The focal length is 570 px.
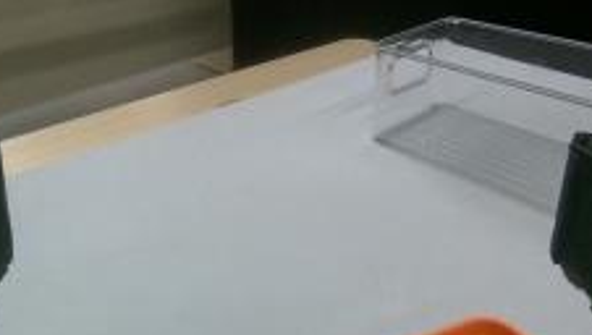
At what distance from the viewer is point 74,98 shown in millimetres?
1583

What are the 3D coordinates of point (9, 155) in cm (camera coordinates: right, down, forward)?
(-23.0, -0.9, 43.3)

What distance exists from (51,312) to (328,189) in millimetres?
180

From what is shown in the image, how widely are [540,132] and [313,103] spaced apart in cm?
18.9

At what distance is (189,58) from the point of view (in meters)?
1.817

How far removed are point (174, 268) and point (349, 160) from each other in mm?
155

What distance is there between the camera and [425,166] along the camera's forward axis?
39.5cm

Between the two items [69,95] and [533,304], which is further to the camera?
[69,95]

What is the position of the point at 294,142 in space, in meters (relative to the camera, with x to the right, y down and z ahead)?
(-0.002, -0.019, 0.420)

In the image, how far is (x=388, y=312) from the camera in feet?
0.911

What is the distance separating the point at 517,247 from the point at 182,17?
1567 mm

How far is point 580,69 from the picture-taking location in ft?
1.306

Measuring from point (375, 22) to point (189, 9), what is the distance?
0.645m

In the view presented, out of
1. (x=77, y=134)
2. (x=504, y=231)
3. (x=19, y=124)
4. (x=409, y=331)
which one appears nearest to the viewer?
(x=409, y=331)

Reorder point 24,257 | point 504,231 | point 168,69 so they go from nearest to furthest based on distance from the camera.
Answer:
point 24,257, point 504,231, point 168,69

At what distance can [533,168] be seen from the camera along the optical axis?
1.180ft

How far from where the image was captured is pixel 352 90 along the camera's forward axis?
50.9 cm

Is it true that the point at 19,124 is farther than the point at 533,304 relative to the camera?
Yes

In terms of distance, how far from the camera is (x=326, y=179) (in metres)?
0.378

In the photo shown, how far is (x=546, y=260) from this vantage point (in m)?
0.316

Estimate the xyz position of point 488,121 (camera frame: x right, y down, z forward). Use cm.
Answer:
(11.6, -2.9, 36.3)

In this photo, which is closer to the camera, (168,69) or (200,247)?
(200,247)

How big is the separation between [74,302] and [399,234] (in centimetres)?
17.6
